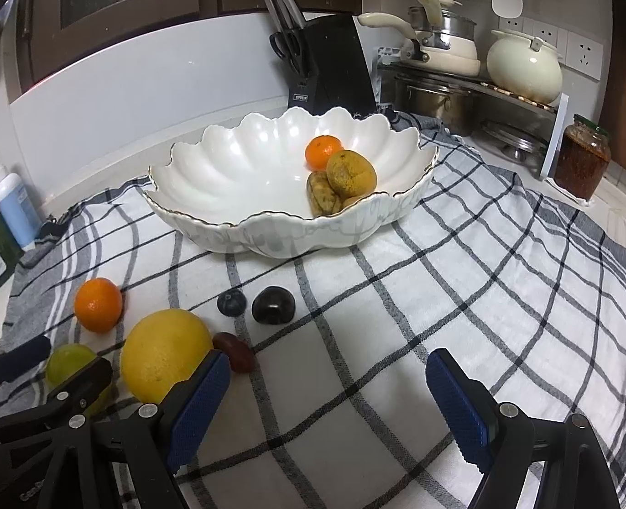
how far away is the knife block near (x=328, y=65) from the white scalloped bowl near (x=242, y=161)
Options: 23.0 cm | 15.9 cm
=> 23.0 cm
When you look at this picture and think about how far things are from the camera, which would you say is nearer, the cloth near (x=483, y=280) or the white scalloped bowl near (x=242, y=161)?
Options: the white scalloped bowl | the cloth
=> the cloth
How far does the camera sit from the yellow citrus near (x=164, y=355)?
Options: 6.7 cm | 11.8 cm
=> 11.8 cm
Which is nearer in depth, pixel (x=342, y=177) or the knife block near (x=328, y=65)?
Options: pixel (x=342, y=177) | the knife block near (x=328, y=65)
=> pixel (x=342, y=177)
